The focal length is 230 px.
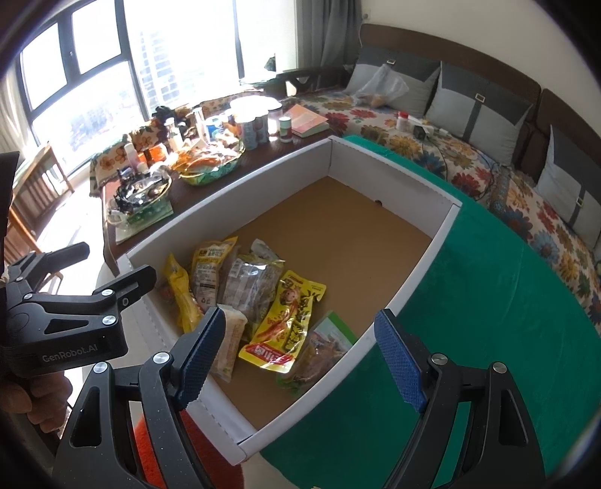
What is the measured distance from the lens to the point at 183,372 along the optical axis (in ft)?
0.225

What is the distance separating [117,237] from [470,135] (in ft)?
5.123

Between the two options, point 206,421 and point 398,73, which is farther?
point 398,73

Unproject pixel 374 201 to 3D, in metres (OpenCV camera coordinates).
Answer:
(0.166, -0.103, 0.473)

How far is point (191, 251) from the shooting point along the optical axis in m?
0.370

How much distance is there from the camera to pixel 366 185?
0.467 m

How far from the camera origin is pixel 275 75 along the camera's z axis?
1.213 meters

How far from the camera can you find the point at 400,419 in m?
0.223

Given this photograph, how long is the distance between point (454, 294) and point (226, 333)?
0.370m

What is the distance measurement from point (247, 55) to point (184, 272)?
3201 mm

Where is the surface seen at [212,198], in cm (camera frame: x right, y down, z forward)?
(-13.6, -8.0, 34.8)

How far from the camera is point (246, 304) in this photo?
28.2 cm

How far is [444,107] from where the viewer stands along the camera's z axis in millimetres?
900

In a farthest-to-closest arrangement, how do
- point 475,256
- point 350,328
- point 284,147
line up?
point 284,147 → point 475,256 → point 350,328

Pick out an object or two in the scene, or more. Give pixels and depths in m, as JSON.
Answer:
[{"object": "yellow pack", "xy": [180, 290], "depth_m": 0.304}, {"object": "white cardboard box", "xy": [425, 260], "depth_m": 0.261}, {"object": "green-edged pack", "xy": [319, 354], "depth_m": 0.270}, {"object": "peanut pack", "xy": [210, 267], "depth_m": 0.323}, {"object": "yellow-red pack", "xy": [289, 320], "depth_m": 0.286}, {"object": "green cloth", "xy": [488, 320], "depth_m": 0.293}]

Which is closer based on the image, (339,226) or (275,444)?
(275,444)

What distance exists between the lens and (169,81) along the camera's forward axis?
1954mm

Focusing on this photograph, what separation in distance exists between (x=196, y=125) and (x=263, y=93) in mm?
617
